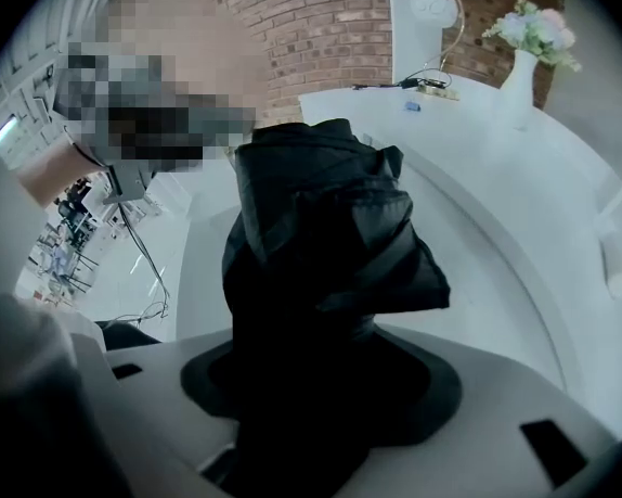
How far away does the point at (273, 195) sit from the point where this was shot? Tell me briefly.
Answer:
Roughly 2.9 inches from the viewpoint.
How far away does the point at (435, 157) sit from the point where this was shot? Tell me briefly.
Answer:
Roughly 4.8 inches from the viewpoint.
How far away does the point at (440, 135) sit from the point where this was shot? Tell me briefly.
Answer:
Roughly 5.8 inches from the viewpoint.
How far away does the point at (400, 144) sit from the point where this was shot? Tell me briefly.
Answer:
Roughly 5.8 inches from the viewpoint.
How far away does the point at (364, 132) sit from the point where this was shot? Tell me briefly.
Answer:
Roughly 7.2 inches from the viewpoint.
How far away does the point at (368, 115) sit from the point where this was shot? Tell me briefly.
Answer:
Roughly 8.2 inches from the viewpoint.
